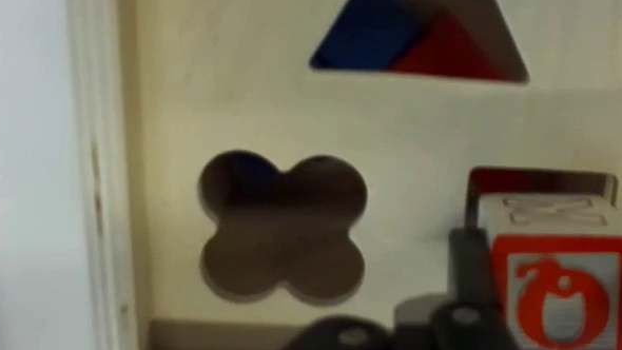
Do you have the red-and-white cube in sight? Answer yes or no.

Yes

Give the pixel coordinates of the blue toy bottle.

I can't see the blue toy bottle here.

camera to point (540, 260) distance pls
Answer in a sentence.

The picture puts point (540, 260) at a depth of 15.1 cm.

